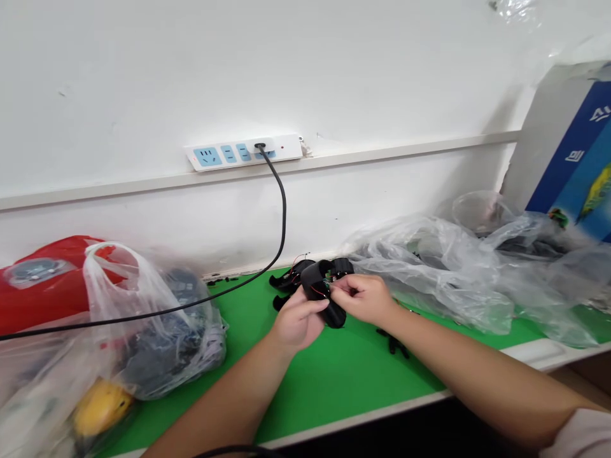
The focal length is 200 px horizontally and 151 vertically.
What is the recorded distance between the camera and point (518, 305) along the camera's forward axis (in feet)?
1.033

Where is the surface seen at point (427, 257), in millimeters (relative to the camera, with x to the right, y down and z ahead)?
(292, 89, 451)

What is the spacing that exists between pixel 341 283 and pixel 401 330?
11.2 centimetres

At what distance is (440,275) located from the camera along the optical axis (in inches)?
11.22

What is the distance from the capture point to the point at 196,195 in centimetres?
40.6

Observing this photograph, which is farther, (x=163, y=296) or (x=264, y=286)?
(x=264, y=286)

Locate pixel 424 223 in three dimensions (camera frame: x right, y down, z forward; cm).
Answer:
(27.7, -1.7, 44.4)

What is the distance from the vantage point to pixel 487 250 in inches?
13.19

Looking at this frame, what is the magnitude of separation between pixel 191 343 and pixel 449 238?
528 mm

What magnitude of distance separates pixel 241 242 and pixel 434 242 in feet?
1.526

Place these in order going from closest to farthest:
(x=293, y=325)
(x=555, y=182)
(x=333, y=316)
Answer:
(x=293, y=325), (x=333, y=316), (x=555, y=182)

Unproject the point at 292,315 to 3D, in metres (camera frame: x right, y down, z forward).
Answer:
(-0.016, 0.155, 0.274)

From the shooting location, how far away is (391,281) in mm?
425

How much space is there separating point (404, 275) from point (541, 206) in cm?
37.5

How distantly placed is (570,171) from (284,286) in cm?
63.0

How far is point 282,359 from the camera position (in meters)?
0.273

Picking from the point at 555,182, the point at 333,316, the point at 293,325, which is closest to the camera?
the point at 293,325

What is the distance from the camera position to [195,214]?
43.6 centimetres

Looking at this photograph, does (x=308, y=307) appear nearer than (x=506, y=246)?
Yes

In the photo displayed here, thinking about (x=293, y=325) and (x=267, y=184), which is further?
(x=267, y=184)

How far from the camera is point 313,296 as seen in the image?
304 millimetres

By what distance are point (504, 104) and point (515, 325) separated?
547 millimetres

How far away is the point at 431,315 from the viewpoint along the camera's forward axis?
34.8 cm
